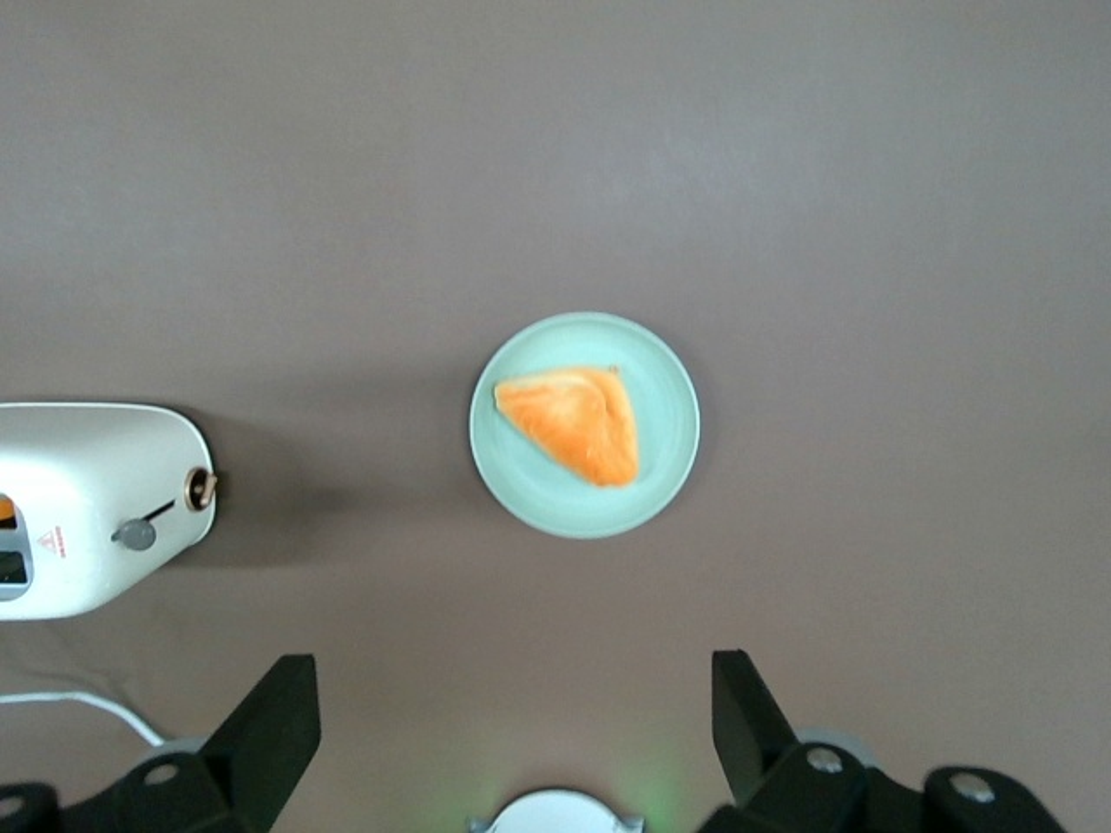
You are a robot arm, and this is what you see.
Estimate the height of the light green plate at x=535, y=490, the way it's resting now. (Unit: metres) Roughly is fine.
approximately 0.02 metres
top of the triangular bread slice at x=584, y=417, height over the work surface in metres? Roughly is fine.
approximately 0.05 metres
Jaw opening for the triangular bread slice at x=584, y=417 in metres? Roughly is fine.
approximately 0.10 metres
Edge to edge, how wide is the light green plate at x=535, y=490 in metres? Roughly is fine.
approximately 0.20 metres
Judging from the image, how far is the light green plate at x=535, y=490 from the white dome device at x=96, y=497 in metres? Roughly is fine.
approximately 0.33 metres
